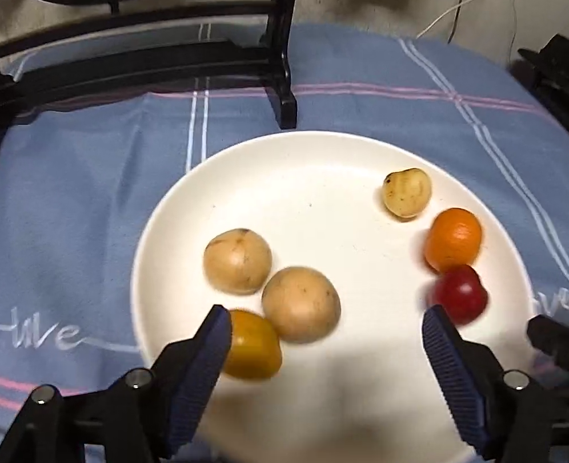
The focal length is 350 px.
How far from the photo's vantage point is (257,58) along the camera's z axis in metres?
0.340

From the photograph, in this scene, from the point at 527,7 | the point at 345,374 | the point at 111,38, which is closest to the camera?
the point at 345,374

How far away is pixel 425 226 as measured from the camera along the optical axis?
0.259 m

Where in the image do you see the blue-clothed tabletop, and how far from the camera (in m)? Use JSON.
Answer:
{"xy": [39, 198], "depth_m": 0.244}

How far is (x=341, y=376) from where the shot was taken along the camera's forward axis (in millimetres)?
186

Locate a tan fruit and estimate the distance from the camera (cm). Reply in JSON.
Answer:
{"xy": [301, 304], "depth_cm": 18.1}

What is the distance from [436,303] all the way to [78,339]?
22.0cm

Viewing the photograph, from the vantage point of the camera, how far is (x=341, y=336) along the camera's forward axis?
0.202 m

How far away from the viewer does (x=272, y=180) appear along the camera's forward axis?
262 millimetres

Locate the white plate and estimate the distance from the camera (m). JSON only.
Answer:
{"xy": [326, 159], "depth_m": 0.274}

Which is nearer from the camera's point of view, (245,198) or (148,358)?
(148,358)

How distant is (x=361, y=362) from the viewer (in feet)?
0.630

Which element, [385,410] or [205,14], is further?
[205,14]

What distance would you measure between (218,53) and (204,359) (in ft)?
1.062

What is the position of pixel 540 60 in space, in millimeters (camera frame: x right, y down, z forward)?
(842, -574, 839)

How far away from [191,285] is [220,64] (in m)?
0.242

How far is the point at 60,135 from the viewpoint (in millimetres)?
293

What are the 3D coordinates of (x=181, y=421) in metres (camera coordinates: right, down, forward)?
(-0.026, 0.045, 0.073)

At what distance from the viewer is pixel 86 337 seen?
0.181 meters

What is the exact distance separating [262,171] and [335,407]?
17.1 centimetres
